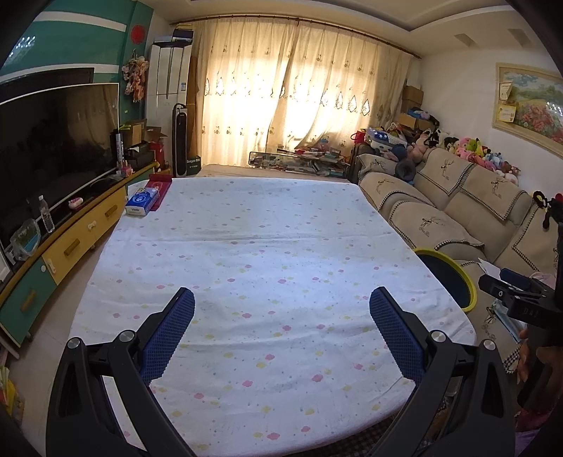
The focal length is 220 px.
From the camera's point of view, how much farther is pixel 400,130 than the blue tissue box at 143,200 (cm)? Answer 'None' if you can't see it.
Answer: 193.1 centimetres behind.
